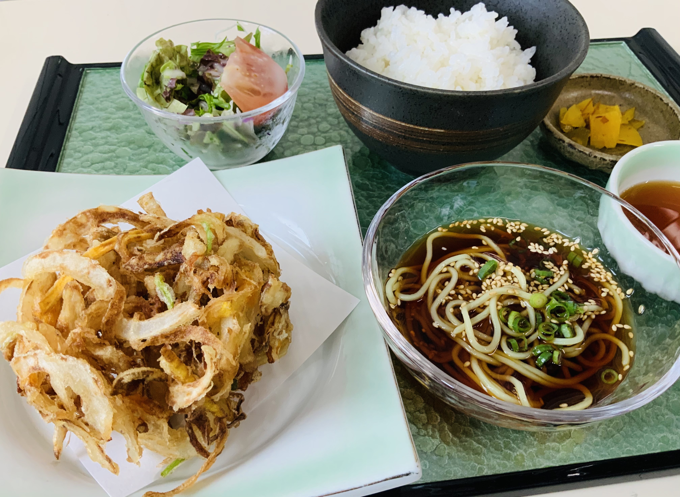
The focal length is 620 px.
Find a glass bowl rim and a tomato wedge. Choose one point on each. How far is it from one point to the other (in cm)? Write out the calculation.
Glass bowl rim: at (214, 118), depth: about 32.5 cm
Tomato wedge: at (252, 77), depth: about 33.9 cm
Difference in the image plane: about 3.1 cm
Depth difference = 33.9 - 32.5 = 1.4 cm
Distance = sqrt(difference in the image plane^2 + depth difference^2) = sqrt(3.1^2 + 1.4^2) = 3.4 cm
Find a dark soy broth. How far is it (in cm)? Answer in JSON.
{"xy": [528, 261], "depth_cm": 29.2}
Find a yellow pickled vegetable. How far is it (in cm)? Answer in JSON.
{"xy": [600, 125], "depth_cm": 34.7}
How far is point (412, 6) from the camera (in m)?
0.350
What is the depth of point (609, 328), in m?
0.271
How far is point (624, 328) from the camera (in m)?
0.270
